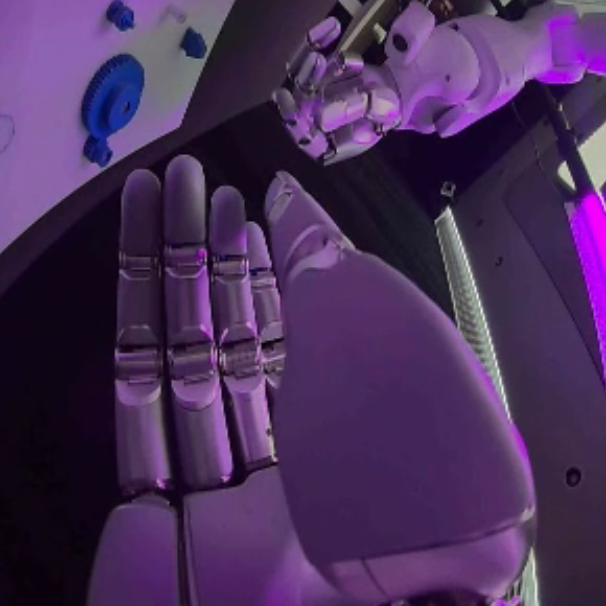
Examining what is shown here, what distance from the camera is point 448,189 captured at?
2764 mm

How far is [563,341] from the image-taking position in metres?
1.190

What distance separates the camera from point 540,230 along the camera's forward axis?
5.268ft

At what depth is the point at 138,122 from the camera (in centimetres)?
25.9

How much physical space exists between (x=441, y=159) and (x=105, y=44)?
3.118 m

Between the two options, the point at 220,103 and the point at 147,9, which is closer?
the point at 147,9

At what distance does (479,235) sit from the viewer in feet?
7.338

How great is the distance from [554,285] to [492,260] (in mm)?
646

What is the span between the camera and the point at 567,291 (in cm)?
126.3

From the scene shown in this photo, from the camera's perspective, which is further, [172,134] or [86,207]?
[172,134]

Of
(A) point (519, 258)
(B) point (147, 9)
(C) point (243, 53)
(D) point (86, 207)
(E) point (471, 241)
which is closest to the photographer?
(B) point (147, 9)

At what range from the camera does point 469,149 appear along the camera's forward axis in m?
2.428

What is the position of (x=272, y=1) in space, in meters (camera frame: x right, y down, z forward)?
(-0.050, -0.343, 0.314)

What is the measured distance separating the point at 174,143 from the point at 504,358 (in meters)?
1.937

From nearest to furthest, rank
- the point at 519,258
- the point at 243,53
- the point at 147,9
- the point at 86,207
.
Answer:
1. the point at 147,9
2. the point at 86,207
3. the point at 243,53
4. the point at 519,258

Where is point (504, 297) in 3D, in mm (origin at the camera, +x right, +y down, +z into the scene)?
(1449, -24, 1715)

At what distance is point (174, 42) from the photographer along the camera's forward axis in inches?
8.45

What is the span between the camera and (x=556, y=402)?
110.3 cm

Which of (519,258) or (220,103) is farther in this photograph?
(519,258)

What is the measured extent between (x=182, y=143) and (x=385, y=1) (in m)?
1.449

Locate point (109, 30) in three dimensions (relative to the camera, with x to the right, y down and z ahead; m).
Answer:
(-0.141, -0.152, 0.138)

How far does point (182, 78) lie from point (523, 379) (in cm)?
188.9

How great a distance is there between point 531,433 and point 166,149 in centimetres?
180.7
